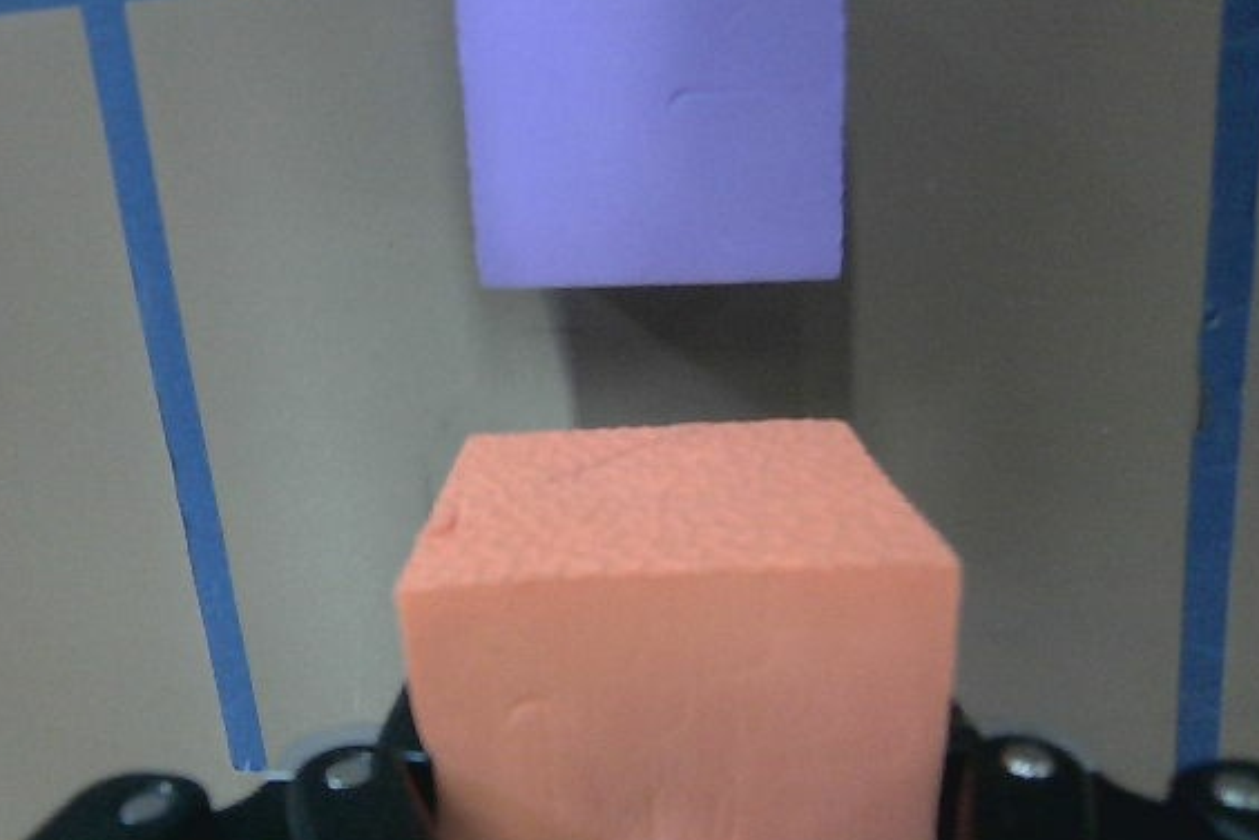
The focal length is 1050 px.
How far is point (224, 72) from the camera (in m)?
0.230
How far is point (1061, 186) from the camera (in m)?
0.219
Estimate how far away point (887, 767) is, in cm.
11.7
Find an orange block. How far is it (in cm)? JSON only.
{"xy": [684, 653], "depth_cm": 11.4}
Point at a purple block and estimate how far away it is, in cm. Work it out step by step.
Position in the image: (657, 86)
Edge pixels: (462, 92), (843, 82)
Apparent span = sqrt((843 - 462)**2 + (92 - 82)**2) = 381 px
Physical span ~ 6.0 cm
Distance from the camera = focal length * physical span / apparent span = 1050 * 6.0 / 381 = 16.5 cm
